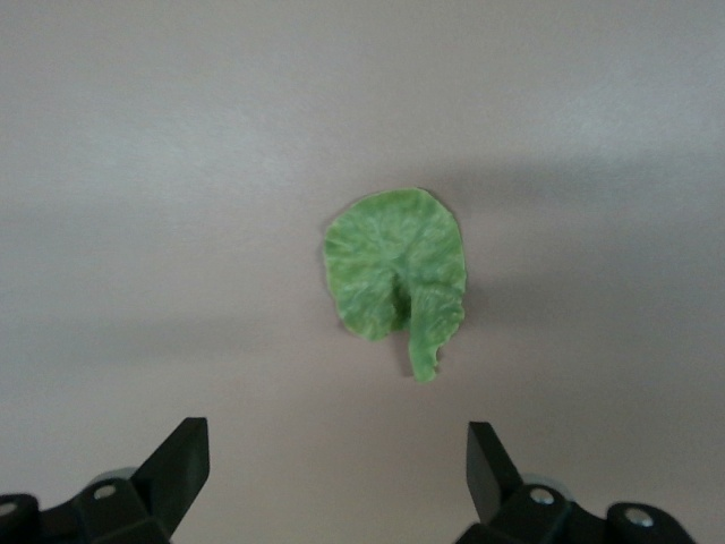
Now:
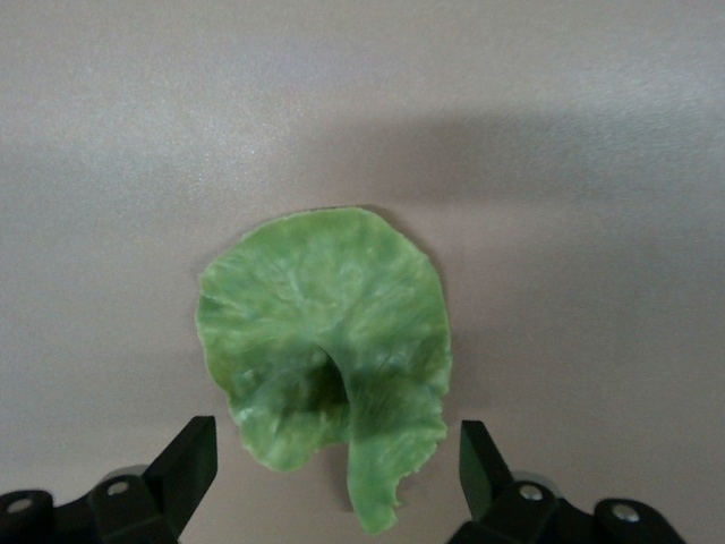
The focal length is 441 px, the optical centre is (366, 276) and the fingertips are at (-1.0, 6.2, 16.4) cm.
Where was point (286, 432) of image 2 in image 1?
[372, 318]
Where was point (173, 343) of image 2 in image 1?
[307, 269]
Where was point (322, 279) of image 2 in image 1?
[393, 229]
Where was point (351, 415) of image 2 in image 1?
[410, 306]
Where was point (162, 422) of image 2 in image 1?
[298, 317]
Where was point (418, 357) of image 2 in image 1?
[447, 272]
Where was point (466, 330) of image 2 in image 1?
[474, 258]
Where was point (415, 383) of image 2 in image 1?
[445, 287]
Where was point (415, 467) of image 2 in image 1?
[446, 338]
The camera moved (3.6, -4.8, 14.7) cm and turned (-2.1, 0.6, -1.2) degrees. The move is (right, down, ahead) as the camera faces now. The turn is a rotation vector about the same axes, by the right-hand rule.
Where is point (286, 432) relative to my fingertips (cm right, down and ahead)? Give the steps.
Same point in image 1: (372, 318)
Lens distortion: small
With the camera's turn undone = (372, 318) rotated by (2.1, -0.6, 1.2) degrees = (367, 302)
Shift in y = 302 - 432 = -130 px
Pixels from centre = 302 - 276 = 26 px
Depth = (focal length * move down - pixels from centre * move ahead) / shift = (441 * (-4.8) - 26 * 14.7) / (-130) = (-2116.8 - 382.2) / (-130) = -2499 / (-130) = 19.2 cm
Right of the camera = (x - centre x) * depth / focal length = (286 - 366) * 19.2 / 441 = -3.5 cm
Down from the camera = (y - centre y) * depth / focal length = (432 - 276) * 19.2 / 441 = 6.8 cm
Offset = (right, down, depth) - fingertips = (-3.5, 6.8, 19.2) - (-1.0, 6.2, 16.4) = (-2.5, 0.6, 2.8) cm
Between the fingers? no
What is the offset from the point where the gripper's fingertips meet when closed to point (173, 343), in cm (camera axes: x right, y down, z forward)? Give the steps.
Same point in image 1: (307, 269)
Lens distortion: small
With the camera's turn undone = (307, 269) rotated by (2.1, -0.6, 1.2) degrees = (303, 252)
Shift in x = 303 - 173 = 130 px
Pixels from centre = 303 - 366 = -63 px
Depth = (focal length * move right - pixels from centre * move ahead) / shift = (441 * 3.6 - (-63) * 14.7) / 130 = (1587.6 - (-926.1)) / 130 = 2513.7 / 130 = 19.3 cm
Right of the camera = (x - centre x) * depth / focal length = (173 - 366) * 19.3 / 441 = -8.4 cm
Down from the camera = (y - centre y) * depth / focal length = (343 - 276) * 19.3 / 441 = 2.9 cm
Offset = (right, down, depth) - fingertips = (-8.4, 2.9, 19.3) - (-1.0, 6.2, 16.4) = (-7.4, -3.3, 2.9) cm
Between the fingers? no
